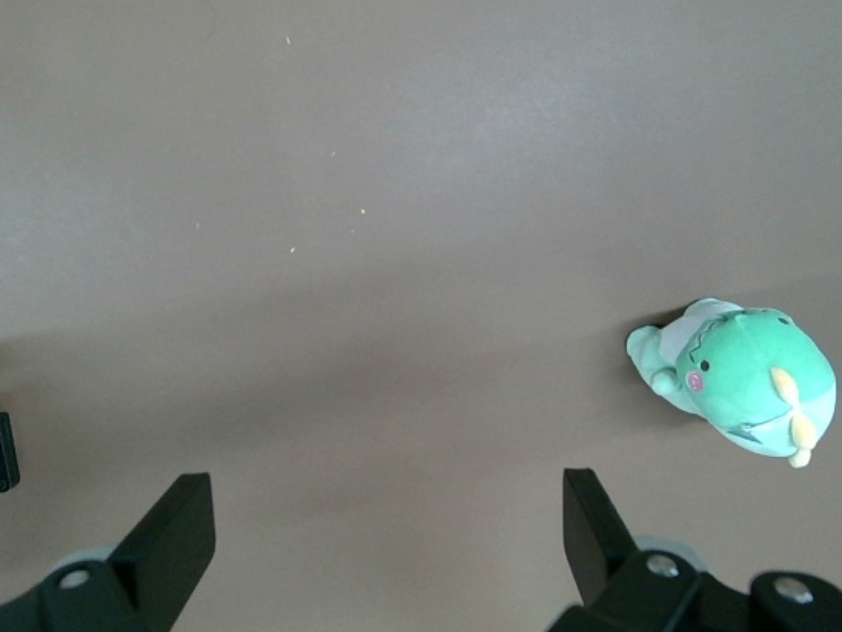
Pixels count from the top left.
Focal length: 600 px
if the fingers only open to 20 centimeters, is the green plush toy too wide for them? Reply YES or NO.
NO.
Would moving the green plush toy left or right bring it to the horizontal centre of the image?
left
